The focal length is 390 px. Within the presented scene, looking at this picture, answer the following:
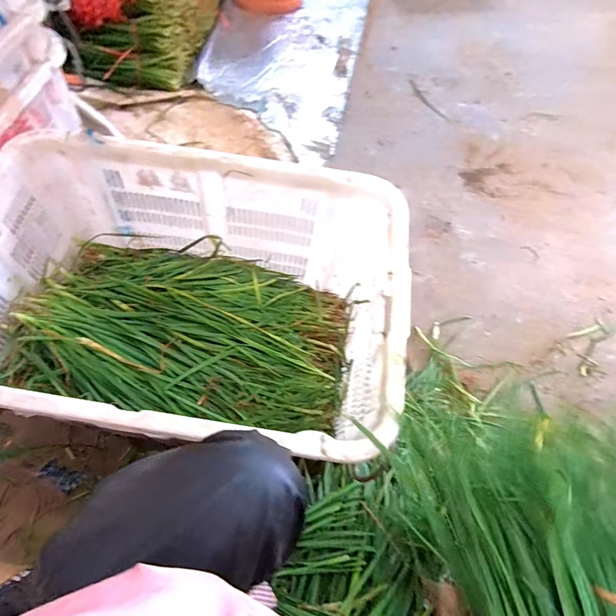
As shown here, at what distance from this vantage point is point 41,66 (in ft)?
2.491

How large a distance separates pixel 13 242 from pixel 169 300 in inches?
11.06

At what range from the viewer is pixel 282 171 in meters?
0.697

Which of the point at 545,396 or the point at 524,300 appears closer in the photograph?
the point at 545,396

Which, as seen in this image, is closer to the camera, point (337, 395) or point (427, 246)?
point (337, 395)

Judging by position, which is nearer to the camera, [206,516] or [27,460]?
[206,516]

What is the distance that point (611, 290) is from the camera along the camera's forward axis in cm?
110.6

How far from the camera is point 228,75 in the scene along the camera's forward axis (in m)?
1.400

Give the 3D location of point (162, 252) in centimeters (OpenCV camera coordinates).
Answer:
(-33.5, -11.7, 86.4)

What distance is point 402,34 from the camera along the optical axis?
1600 mm

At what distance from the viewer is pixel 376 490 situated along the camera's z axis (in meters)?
0.559

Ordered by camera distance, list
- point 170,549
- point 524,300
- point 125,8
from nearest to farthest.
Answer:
1. point 170,549
2. point 524,300
3. point 125,8

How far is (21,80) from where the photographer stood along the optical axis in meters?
0.735

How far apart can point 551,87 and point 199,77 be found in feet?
3.937

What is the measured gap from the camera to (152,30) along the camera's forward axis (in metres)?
1.262

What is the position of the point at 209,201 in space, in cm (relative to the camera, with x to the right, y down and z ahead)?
(-19.4, -19.6, 75.4)

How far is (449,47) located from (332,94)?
500 millimetres

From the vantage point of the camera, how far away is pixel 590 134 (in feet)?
4.759

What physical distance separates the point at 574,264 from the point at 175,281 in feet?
3.422

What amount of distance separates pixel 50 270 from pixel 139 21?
3.099ft

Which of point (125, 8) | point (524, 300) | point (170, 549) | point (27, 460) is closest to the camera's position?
point (170, 549)

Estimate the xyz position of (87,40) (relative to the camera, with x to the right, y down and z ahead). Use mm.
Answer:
(-686, -805, 1232)

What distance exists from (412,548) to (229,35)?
5.582ft
